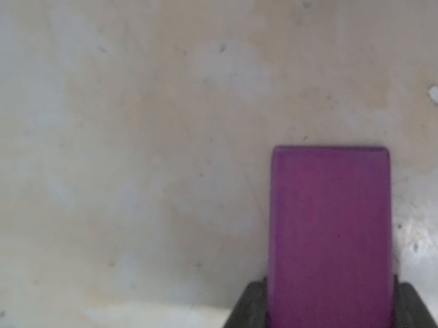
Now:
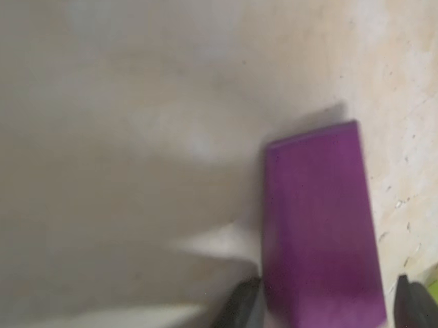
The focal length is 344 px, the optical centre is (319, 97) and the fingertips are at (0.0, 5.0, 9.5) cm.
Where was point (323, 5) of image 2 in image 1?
[158, 68]
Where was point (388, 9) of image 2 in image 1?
[267, 61]
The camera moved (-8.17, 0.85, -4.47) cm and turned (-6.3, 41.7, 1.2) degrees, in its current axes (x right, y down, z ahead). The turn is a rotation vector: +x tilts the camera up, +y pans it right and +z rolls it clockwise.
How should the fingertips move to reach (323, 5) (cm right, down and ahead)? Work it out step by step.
Same point in image 1: (158, 68)
Lens distortion: small
Without the rotation = (158, 68) rotated by (6.3, -41.7, -1.2) degrees = (-507, -25)
Disparity in x = -507 - 323 = -830 px
Pixels from centre = -507 - 319 = -826 px
Depth = (focal length * move right - pixels from centre * move ahead) / disparity = (344 * (-8.17) - (-826) * (-4.47)) / (-830) = (-2810.48 - 3692.22) / (-830) = -6502.7 / (-830) = 7.8 cm
Right of the camera = (x - centre x) * depth / focal length = (323 - 319) * 7.8 / 344 = 0.1 cm
Down from the camera = (y - centre y) * depth / focal length = (5 - 97) * 7.8 / 344 = -2.1 cm
From the fingertips = (right, down, depth) - fingertips = (0.1, -2.1, 7.8) - (0.0, 5.0, 9.5) = (0.1, -7.1, -1.7) cm
If I closed now, would that point be between the fingertips? no
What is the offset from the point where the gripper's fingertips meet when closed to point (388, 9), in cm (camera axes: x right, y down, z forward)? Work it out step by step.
Same point in image 1: (267, 61)
Lens distortion: small
Without the rotation = (267, 61) rotated by (6.3, -41.7, -1.2) degrees = (-105, -6)
Disparity in x = -105 - 388 = -493 px
Pixels from centre = -105 - 319 = -424 px
Depth = (focal length * move right - pixels from centre * move ahead) / disparity = (344 * (-8.17) - (-424) * (-4.47)) / (-493) = (-2810.48 - 1895.28) / (-493) = -4705.76 / (-493) = 9.5 cm
Right of the camera = (x - centre x) * depth / focal length = (388 - 319) * 9.5 / 344 = 1.9 cm
Down from the camera = (y - centre y) * depth / focal length = (9 - 97) * 9.5 / 344 = -2.4 cm
From the fingertips = (right, down, depth) - fingertips = (1.9, -2.4, 9.5) - (0.0, 5.0, 9.5) = (1.9, -7.4, 0.0) cm
If I closed now, would that point be between the fingertips? no
